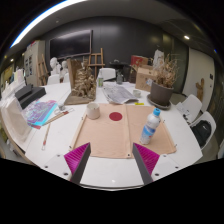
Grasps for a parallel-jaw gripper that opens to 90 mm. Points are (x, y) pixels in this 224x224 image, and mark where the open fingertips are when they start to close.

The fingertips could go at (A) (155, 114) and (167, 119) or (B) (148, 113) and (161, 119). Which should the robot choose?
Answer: B

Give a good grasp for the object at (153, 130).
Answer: [[147, 113], [161, 119]]

